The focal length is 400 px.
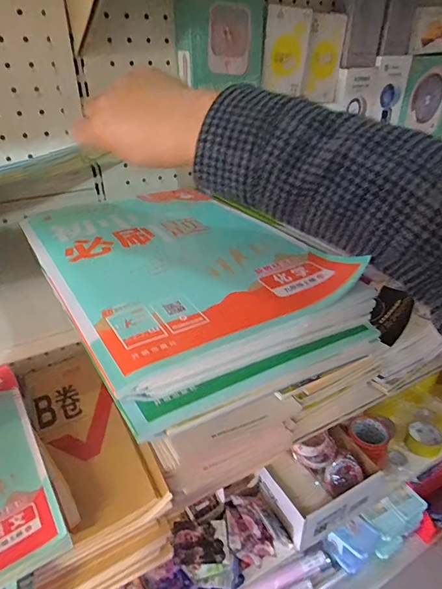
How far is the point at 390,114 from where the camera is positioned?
0.68 metres

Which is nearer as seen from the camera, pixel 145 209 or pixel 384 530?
pixel 145 209

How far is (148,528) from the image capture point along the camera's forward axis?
0.46 meters

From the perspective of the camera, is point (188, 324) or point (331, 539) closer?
point (188, 324)

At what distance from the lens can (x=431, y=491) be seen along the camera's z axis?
1192 mm

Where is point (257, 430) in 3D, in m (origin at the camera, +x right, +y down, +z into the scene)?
(0.049, 0.182, 0.532)

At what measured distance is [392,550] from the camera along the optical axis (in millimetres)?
1160

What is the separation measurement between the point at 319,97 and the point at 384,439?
0.72 meters

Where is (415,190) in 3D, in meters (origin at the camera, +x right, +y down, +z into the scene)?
(0.114, -0.060, 0.231)

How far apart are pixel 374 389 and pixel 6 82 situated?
67.9 centimetres

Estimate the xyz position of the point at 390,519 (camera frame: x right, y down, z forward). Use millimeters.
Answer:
(506, 671, 1182)

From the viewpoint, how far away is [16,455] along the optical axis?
1.449 ft

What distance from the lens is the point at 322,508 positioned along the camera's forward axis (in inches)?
30.97

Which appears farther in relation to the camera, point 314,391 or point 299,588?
point 299,588

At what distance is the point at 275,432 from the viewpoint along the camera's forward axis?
0.55 metres

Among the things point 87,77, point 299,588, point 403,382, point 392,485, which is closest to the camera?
point 87,77

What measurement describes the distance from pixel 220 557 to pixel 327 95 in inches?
32.42

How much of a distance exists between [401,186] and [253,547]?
2.482ft

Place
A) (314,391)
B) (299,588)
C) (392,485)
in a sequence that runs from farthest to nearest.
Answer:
(299,588)
(392,485)
(314,391)

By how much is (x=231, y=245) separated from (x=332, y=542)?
3.829 feet

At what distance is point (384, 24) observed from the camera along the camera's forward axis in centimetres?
60.1

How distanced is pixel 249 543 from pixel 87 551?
17.19 inches

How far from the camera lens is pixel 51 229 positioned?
382 mm
